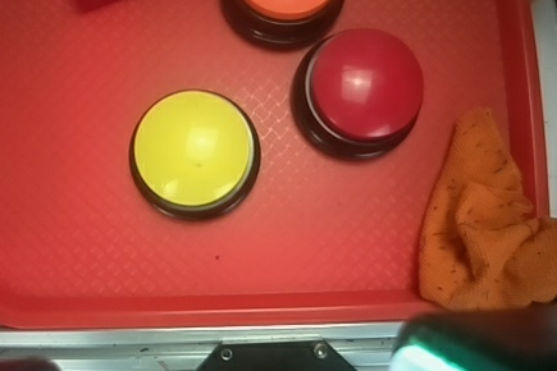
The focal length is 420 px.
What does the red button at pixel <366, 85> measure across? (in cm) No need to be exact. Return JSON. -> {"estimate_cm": 7}
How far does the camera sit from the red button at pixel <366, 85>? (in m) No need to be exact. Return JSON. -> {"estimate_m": 0.25}
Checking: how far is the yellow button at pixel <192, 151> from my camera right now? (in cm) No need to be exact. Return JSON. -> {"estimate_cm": 25}
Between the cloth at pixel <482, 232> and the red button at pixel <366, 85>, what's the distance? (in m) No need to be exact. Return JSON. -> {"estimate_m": 0.12}
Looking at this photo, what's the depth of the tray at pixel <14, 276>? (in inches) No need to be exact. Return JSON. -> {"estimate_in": 11}
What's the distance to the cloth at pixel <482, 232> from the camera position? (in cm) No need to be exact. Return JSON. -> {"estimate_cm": 26}
